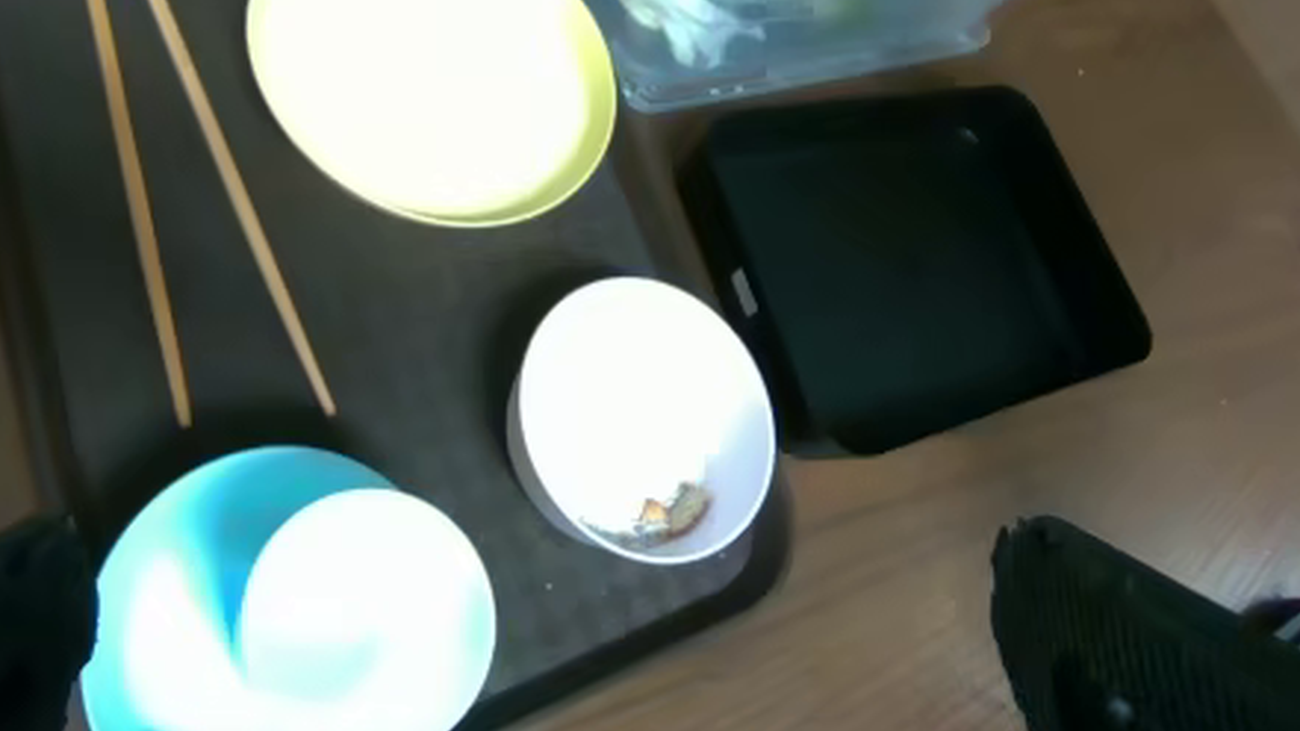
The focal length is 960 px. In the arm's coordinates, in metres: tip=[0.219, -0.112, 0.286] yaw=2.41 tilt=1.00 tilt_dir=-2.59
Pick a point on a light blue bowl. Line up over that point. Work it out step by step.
Light blue bowl: at (172, 711)
Going straight down, the gripper lands at: (230, 671)
Offset right in the image ≈ -0.008 m
Offset up in the image ≈ -0.010 m
Image right, in the arm's axes = (cos(yaw), sin(yaw)) = (cos(2.41), sin(2.41)) = (-0.744, 0.668)
Image up, in the arm's axes = (-sin(yaw), cos(yaw)) = (-0.668, -0.744)
Move = offset right × image right + offset up × image up = -0.008 × (-0.744, 0.668) + (-0.010) × (-0.668, -0.744) = (0.013, 0.002) m
New position = tip + move = (0.219, -0.112) + (0.013, 0.002) = (0.232, -0.110) m
Distance to move = √(0.013² + 0.002²) = 0.013 m
Lined up before moving (within 0.02 m)? 0.013 < 0.02, so yes
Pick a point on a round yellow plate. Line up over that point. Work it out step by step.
Round yellow plate: at (428, 54)
Going straight down, the gripper lands at: (230, 671)
Offset right in the image ≈ 0.064 m
Offset up in the image ≈ 0.285 m
Image right, in the arm's axes = (cos(yaw), sin(yaw)) = (cos(2.41), sin(2.41)) = (-0.744, 0.668)
Image up, in the arm's axes = (-sin(yaw), cos(yaw)) = (-0.668, -0.744)
Move = offset right × image right + offset up × image up = 0.064 × (-0.744, 0.668) + 0.285 × (-0.668, -0.744) = (-0.238, -0.169) m
New position = tip + move = (0.219, -0.112) + (-0.238, -0.169) = (-0.019, -0.281) m
Distance to move = √((-0.238)² + (-0.169)²) = 0.292 m
Lined up before moving (within 0.02 m)? 0.292 ≥ 0.02, so no
